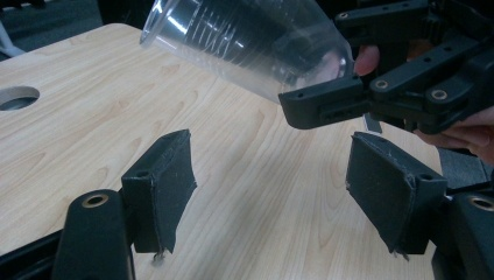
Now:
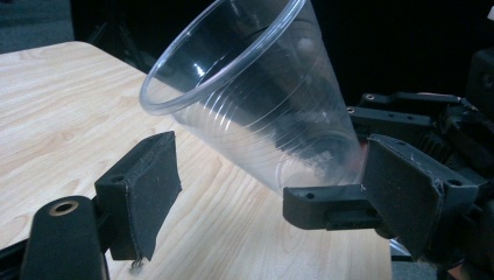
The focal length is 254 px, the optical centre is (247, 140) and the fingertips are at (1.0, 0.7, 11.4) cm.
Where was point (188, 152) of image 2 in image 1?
[231, 107]
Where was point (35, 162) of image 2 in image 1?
[103, 127]
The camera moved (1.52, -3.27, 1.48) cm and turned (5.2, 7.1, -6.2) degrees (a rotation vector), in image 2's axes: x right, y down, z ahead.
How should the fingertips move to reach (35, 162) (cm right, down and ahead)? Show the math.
In image 1: (103, 127)
Lens distortion: small
Corrected for the turn = (103, 127) rotated by (-5.2, -7.1, 6.2) degrees = (60, 131)
Disparity in y = 131 - 162 = -31 px
Pixels from centre = 131 - 140 = -9 px
Depth = (focal length * move down - pixels from centre * move ahead) / disparity = (254 * (-3.27) - (-9) * 1.48) / (-31) = (-830.58 - (-13.32)) / (-31) = -817.26 / (-31) = 26.4 cm
Right of the camera: about -22.3 cm
Down from the camera: about 2.4 cm
Offset = (right, down, depth) - fingertips = (-22.3, 2.4, 26.4) - (1.0, 0.7, 11.4) = (-23.3, 1.7, 15.0) cm
Between the fingers? no
